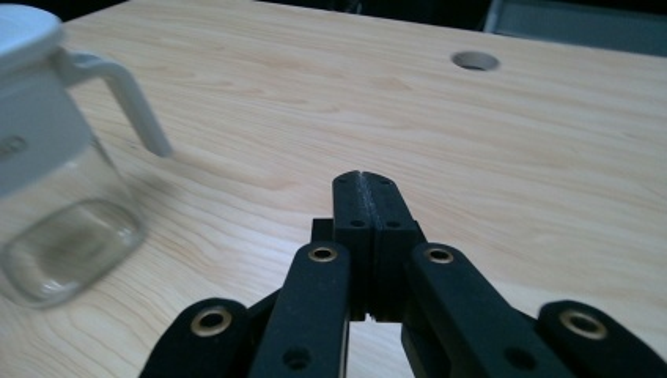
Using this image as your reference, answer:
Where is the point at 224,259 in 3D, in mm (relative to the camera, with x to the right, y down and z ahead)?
(-62, 40, 196)

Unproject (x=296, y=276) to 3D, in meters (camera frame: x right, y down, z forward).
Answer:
(-0.007, 0.017, 0.066)

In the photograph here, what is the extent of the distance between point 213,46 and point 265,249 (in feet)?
1.026

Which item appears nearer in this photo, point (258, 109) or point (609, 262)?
point (609, 262)

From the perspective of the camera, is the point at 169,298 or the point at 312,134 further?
the point at 312,134

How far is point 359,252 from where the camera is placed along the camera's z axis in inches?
3.20

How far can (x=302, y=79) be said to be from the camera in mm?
345

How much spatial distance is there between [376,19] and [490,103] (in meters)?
0.232

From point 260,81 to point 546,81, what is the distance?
282 millimetres

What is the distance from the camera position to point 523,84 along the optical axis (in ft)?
1.077

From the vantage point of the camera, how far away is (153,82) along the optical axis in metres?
0.347

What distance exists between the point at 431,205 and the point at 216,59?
299mm

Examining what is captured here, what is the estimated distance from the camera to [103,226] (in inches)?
7.63

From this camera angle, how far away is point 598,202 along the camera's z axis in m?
0.219

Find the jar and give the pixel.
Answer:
(54, 181)

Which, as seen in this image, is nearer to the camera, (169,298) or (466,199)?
(169,298)

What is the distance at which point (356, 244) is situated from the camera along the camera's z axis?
8.1cm

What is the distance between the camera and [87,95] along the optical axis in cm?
33.4
